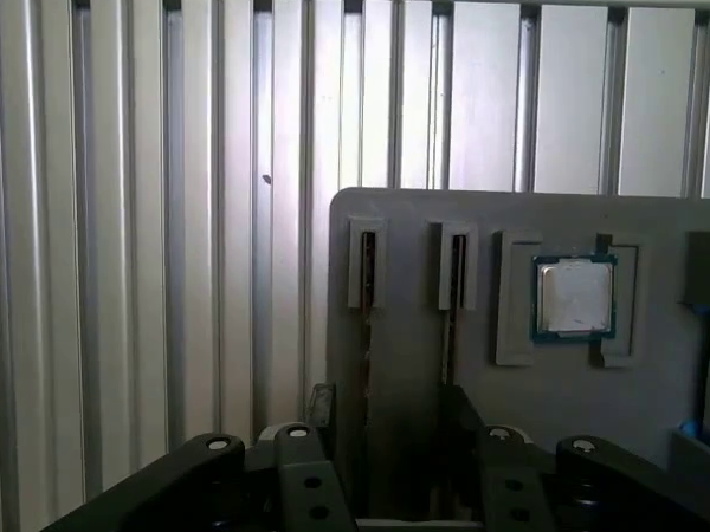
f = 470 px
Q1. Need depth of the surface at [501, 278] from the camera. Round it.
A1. About 20cm.

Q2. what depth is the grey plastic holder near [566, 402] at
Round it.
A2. About 21cm.

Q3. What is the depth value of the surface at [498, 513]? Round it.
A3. About 8cm.

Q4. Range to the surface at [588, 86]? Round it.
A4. About 21cm.

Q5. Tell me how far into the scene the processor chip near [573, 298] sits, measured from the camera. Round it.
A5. About 20cm.

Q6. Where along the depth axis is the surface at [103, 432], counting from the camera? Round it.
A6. About 22cm.

